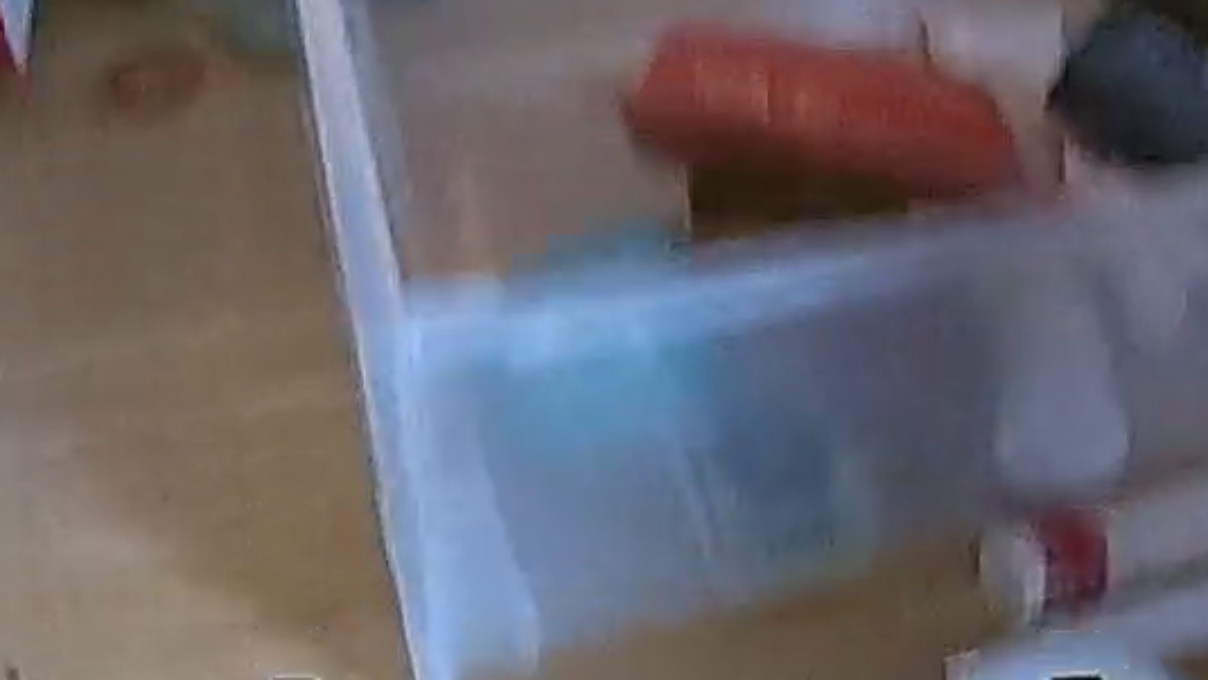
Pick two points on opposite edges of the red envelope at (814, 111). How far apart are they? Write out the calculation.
Real size ~ 5.6 cm
Edges: (635, 86), (1015, 140)
Size in pixels = sqrt((1015 - 635)**2 + (140 - 86)**2) = 384 px
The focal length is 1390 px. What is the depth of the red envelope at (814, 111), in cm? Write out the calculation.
Depth = focal length * real size / size in pixels = 1390 * 5.6 / 384 = 20.3 cm
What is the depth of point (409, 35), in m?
0.284
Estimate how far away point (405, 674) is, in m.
0.193
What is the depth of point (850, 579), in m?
0.207
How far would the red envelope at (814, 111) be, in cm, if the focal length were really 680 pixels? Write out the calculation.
Depth = focal length * real size / size in pixels = 680 * 5.6 / 384 = 9.9 cm
